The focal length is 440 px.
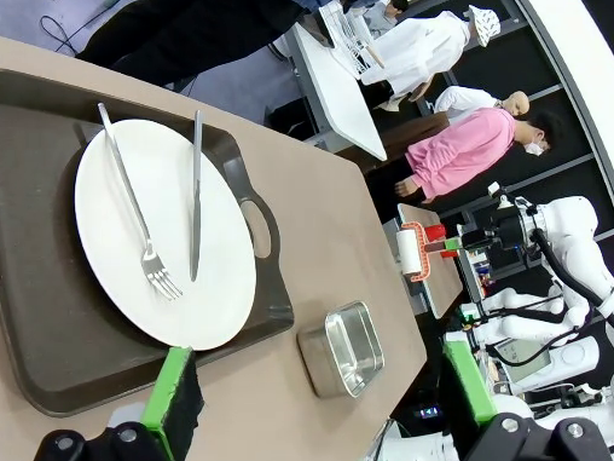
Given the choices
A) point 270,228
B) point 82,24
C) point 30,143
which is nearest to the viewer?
point 30,143

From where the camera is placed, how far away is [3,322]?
0.845 ft

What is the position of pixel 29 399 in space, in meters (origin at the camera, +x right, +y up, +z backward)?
(-0.191, -0.116, -0.244)

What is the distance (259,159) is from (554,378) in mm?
3708

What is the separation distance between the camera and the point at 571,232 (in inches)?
31.52

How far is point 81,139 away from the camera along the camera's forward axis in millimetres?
386

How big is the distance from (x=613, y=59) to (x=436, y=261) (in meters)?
3.366

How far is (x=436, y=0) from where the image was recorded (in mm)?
4433

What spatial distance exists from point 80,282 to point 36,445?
0.142 metres

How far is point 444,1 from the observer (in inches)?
173.35

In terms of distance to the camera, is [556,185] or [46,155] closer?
[46,155]

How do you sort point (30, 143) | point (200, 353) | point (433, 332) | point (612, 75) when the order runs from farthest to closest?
point (612, 75) > point (433, 332) > point (200, 353) > point (30, 143)

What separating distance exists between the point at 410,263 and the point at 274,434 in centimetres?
58.9

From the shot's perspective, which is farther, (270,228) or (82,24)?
(82,24)

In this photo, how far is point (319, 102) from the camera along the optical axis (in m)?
1.269

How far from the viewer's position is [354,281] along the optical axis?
895 millimetres

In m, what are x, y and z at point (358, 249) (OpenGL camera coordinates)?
(0.116, -0.044, -0.987)

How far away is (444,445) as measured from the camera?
94.3cm

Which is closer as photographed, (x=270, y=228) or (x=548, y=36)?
(x=270, y=228)

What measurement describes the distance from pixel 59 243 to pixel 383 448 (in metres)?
0.957

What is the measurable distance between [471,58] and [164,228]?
482.0 centimetres

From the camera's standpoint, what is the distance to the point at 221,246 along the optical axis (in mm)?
515

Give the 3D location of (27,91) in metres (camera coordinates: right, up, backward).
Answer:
(-0.250, 0.124, -0.324)
